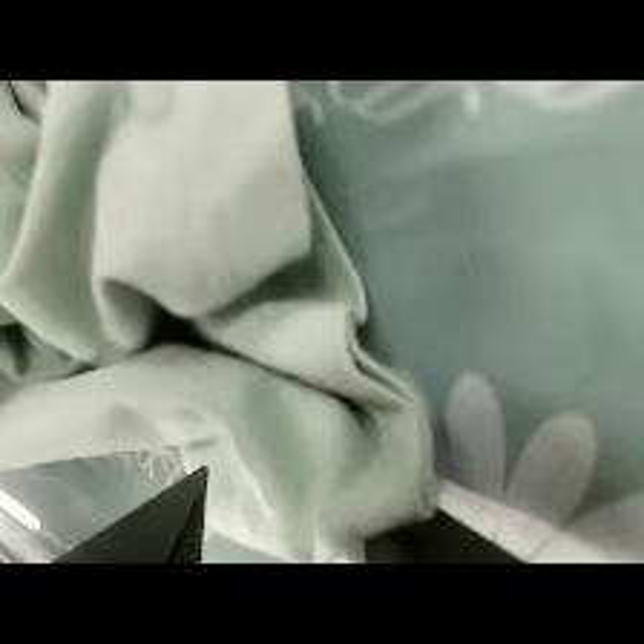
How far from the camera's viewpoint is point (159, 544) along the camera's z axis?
5.61 inches

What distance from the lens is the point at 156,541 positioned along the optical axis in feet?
0.465

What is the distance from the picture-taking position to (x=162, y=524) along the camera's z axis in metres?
0.151

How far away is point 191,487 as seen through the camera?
6.99 inches

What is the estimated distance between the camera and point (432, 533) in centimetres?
14.5
